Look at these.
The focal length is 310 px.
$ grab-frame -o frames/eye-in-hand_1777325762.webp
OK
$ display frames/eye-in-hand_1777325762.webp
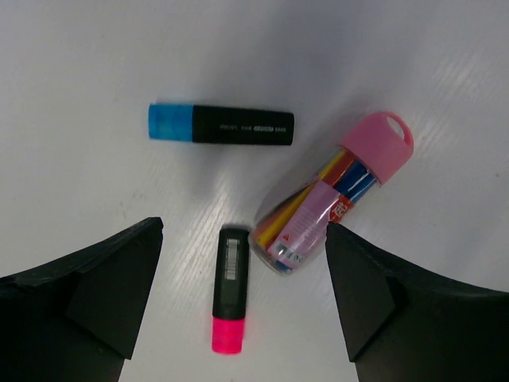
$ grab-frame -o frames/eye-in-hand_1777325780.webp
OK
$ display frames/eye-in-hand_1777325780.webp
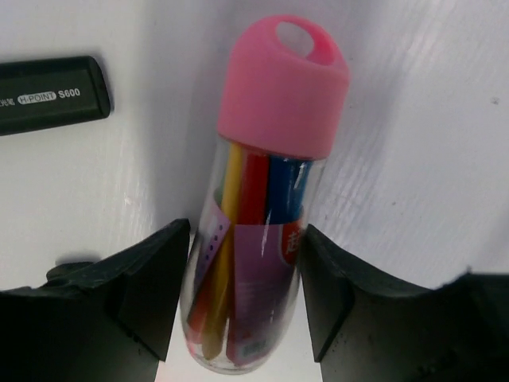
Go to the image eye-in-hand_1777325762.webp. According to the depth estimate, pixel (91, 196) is 25 centimeters from the camera.
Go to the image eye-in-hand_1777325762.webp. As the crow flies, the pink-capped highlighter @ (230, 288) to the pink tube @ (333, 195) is 11 centimeters.
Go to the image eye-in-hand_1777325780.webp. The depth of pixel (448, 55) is 13 centimeters.
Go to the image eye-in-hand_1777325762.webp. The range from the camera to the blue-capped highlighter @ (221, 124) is 22 centimeters.
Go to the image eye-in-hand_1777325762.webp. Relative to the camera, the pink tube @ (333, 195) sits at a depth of 21 centimeters.
